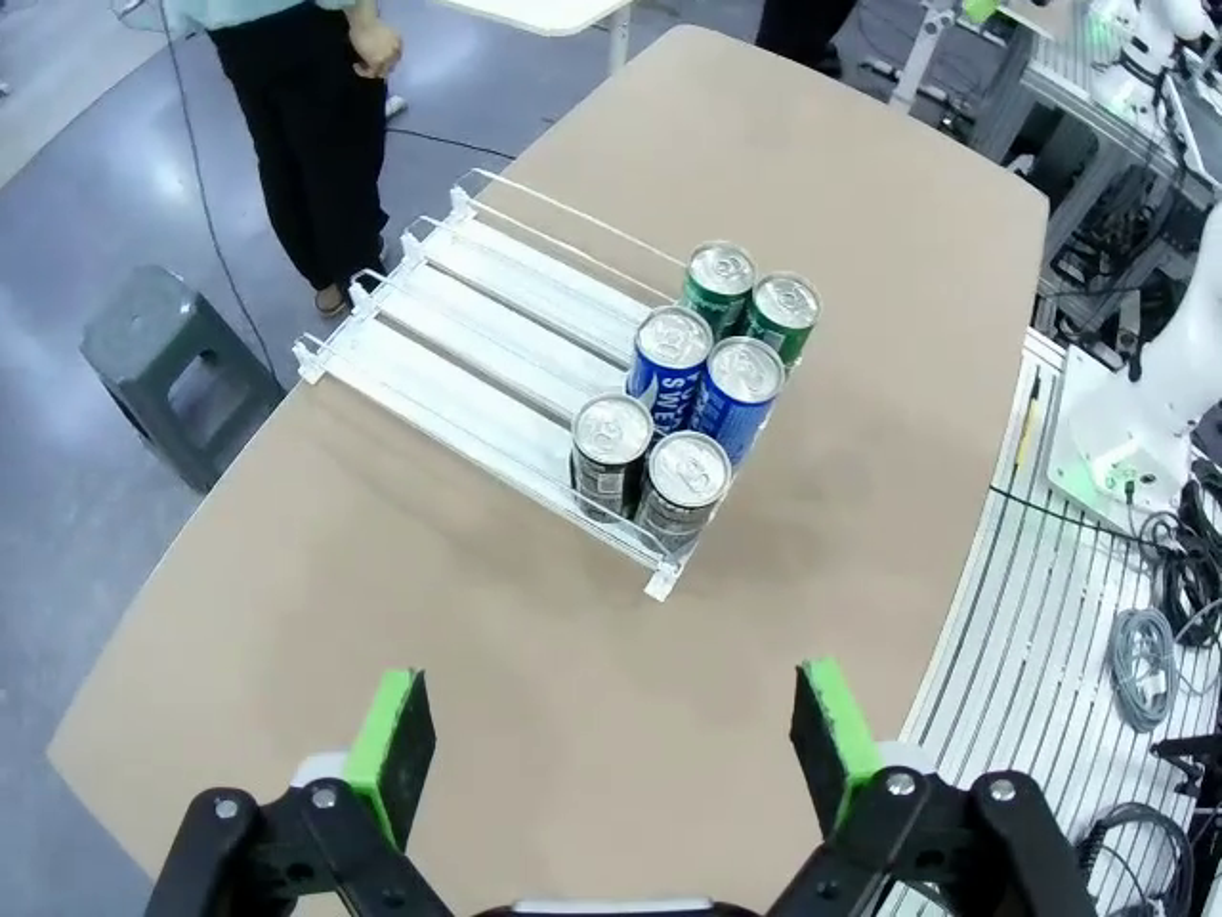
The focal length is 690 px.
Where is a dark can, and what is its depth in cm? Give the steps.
Pixel: (690, 467)
Opposite edges: (647, 469), (712, 509)
Size in the image = √((712 - 647)² + (509 - 469)²) = 76 px
True size ≈ 4.8 cm
Depth = focal length × true size / size in the image = 690 × 4.8 / 76 = 43.6 cm
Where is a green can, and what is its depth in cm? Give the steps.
Pixel: (718, 281)
Opposite edges: (686, 283), (749, 298)
Size in the image = √((749 - 686)² + (298 - 283)²) = 65 px
True size ≈ 4.7 cm
Depth = focal length × true size / size in the image = 690 × 4.7 / 65 = 49.9 cm
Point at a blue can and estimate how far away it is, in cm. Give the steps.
Pixel: (745, 373)
Opposite edges: (703, 381), (768, 414)
Size in the image = √((768 - 703)² + (414 - 381)²) = 73 px
True size ≈ 5.0 cm
Depth = focal length × true size / size in the image = 690 × 5.0 / 73 = 47.3 cm
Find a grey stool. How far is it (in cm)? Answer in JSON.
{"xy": [159, 325], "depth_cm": 114.5}
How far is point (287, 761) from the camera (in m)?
0.447
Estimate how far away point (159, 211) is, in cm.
182.3
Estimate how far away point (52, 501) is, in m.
1.392
